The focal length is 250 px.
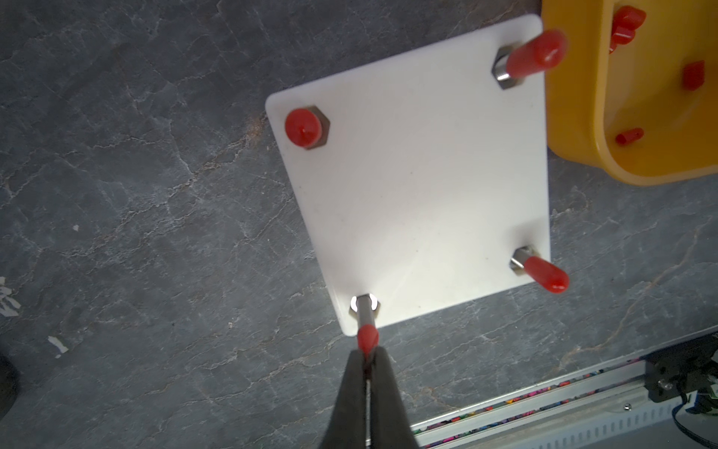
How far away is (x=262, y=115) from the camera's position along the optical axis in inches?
7.58

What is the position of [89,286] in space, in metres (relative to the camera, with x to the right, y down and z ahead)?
(-0.240, 0.054, 0.222)

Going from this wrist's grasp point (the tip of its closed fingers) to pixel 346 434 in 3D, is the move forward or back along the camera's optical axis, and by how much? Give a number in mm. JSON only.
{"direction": "back", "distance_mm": 36}

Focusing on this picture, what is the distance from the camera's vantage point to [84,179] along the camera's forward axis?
0.196m

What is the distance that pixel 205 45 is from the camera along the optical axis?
0.177 m

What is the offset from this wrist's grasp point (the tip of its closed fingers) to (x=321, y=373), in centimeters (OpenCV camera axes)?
(-4.3, 10.2, 17.3)

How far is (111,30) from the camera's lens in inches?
6.72

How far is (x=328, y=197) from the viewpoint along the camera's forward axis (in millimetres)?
103

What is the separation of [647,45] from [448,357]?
0.308m

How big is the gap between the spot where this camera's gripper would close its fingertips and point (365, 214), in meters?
0.054

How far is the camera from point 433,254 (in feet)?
0.377

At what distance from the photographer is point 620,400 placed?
31.9 centimetres

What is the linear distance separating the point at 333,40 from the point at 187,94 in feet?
0.372

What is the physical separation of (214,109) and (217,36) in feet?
0.149

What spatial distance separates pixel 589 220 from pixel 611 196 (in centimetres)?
2.7

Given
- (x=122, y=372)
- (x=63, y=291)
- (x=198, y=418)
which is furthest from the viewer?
(x=198, y=418)

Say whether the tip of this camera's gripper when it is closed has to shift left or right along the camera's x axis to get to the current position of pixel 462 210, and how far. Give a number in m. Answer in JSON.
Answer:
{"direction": "right", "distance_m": 0.043}

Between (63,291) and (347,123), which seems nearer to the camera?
(347,123)

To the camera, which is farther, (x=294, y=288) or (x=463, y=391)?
(x=463, y=391)

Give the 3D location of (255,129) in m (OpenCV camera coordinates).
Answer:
(-0.082, -0.066, 0.195)

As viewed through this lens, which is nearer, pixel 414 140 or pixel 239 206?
pixel 414 140

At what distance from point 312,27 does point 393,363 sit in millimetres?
295

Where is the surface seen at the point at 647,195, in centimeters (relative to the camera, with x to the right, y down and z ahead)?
(26.9, -2.3, 23.8)

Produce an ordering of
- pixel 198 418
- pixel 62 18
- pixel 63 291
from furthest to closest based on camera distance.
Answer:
pixel 198 418
pixel 63 291
pixel 62 18

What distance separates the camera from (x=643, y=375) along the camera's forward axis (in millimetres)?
313

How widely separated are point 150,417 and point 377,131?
1.204ft

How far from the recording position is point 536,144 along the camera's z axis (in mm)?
105
